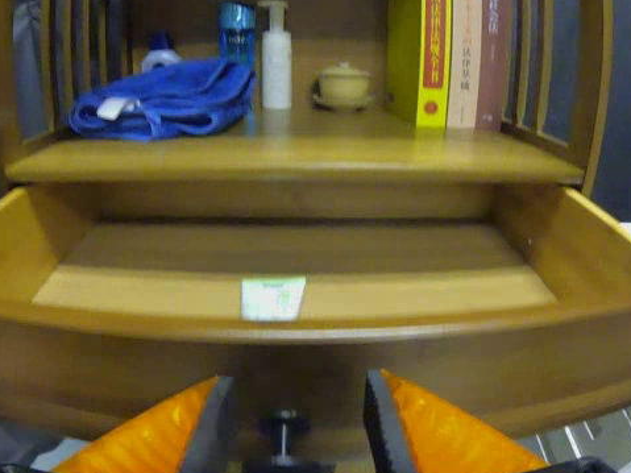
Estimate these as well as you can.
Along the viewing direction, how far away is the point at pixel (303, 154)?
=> 390 millimetres
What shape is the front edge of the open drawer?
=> Gently curved outward
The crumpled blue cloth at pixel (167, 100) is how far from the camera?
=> 435 millimetres
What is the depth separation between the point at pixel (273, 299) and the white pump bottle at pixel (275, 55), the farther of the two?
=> 215 millimetres
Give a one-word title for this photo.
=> Drawer
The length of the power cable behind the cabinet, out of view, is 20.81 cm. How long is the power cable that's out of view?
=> 20.81 cm
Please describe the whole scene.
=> A wooden drawer is pulled open below a shelf, with a small white and green item inside it. The shelf holds a crumpled blue cloth, some bottles, a small lidded cup and a few thick books. Orange and dark gripper fingers reach in from the bottom of the view, on either side of the drawer's knob.
